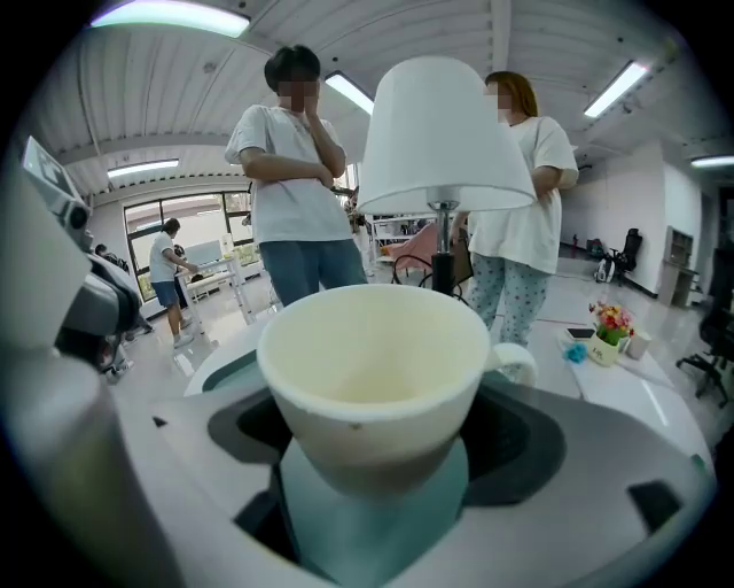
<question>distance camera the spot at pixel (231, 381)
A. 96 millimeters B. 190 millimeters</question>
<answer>B. 190 millimeters</answer>
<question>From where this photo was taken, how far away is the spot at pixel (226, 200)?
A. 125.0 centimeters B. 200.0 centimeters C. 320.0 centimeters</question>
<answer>C. 320.0 centimeters</answer>
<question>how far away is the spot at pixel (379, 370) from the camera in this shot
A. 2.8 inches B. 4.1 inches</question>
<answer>B. 4.1 inches</answer>
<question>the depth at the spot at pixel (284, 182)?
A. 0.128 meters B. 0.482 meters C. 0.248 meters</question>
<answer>B. 0.482 meters</answer>
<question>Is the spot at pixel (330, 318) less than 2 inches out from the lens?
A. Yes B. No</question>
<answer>B. No</answer>
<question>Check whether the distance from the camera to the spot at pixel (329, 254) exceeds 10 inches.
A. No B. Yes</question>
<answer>B. Yes</answer>
